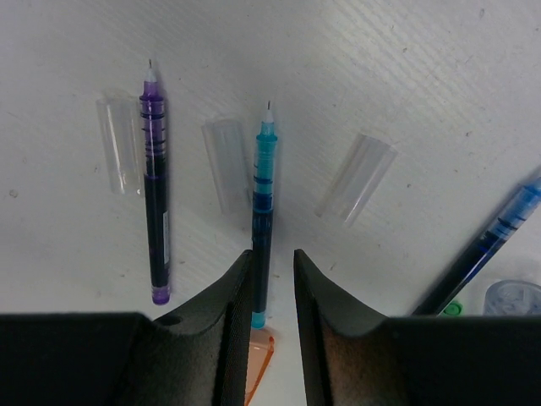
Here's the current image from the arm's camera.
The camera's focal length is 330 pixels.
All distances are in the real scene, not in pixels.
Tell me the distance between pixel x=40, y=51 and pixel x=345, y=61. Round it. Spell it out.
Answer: Twelve centimetres
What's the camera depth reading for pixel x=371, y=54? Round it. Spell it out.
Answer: Twelve centimetres
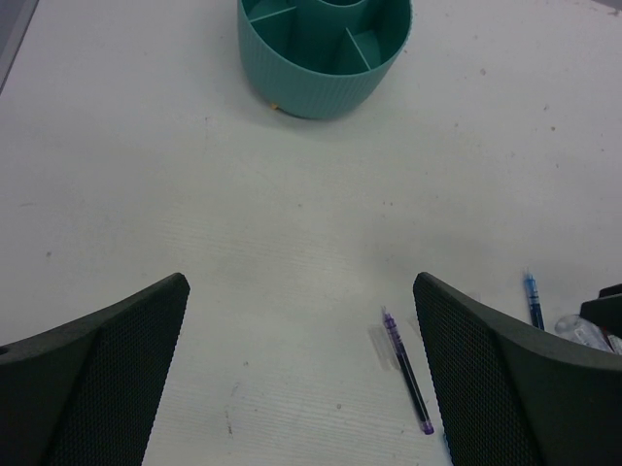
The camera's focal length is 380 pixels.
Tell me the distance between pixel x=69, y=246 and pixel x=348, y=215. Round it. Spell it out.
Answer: Twenty-five centimetres
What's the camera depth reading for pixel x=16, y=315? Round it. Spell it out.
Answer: Thirty-one centimetres
